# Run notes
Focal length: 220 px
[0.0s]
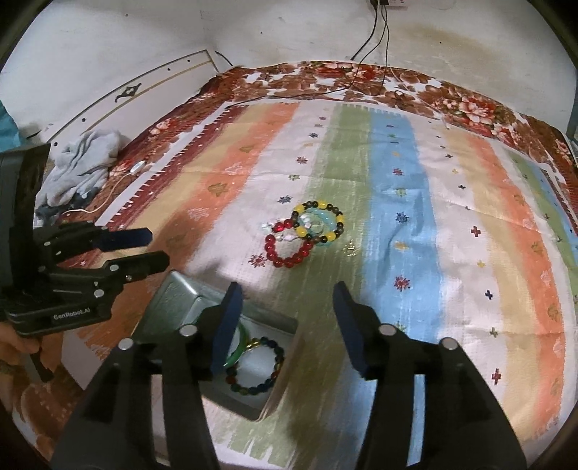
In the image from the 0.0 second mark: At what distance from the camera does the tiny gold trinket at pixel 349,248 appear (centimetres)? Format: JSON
{"value_cm": 28.1}
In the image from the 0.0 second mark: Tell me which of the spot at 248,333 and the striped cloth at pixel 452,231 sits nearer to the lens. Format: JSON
{"value": "spot at 248,333"}
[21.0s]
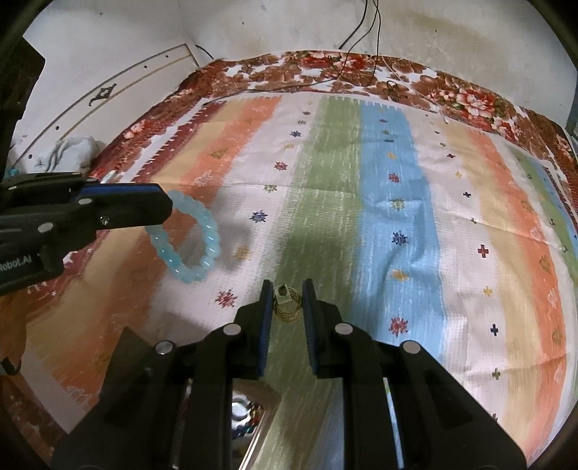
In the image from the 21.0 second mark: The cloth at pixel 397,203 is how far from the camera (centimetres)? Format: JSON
{"value_cm": 28.7}
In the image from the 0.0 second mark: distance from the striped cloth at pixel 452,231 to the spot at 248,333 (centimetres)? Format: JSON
{"value_cm": 31.8}
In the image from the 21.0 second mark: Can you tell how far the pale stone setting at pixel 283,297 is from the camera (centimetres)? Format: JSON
{"value_cm": 11.6}
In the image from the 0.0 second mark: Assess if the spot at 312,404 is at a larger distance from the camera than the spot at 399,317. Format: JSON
{"value": false}
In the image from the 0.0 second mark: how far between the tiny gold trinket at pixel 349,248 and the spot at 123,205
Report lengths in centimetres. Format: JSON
{"value_cm": 46.2}
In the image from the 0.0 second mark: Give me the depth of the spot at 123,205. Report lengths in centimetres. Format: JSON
{"value_cm": 38.6}
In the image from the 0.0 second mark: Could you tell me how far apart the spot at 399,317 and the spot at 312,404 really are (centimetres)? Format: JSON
{"value_cm": 13.0}
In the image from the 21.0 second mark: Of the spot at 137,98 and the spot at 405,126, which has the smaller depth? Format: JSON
{"value": "spot at 405,126"}
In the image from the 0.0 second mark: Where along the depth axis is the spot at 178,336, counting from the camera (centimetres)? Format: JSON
{"value_cm": 6.8}
